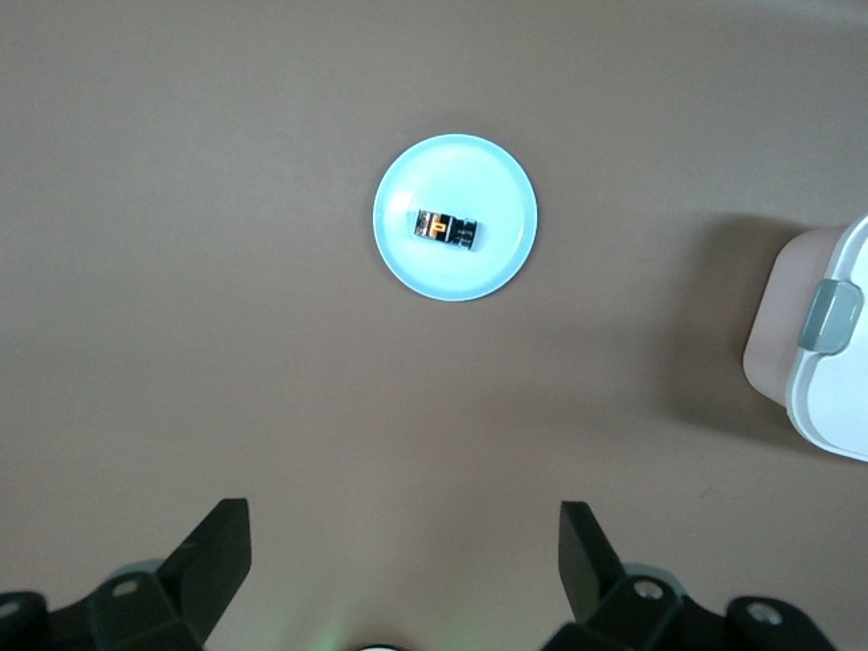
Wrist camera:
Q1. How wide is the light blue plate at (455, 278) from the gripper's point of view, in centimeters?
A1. 18.6 cm

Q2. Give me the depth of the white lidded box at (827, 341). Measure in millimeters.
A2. 463 mm

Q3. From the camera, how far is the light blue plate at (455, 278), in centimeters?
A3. 61.8 cm

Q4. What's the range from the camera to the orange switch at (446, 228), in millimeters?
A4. 583 mm

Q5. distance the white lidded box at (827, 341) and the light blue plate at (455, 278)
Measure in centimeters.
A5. 36.8 cm

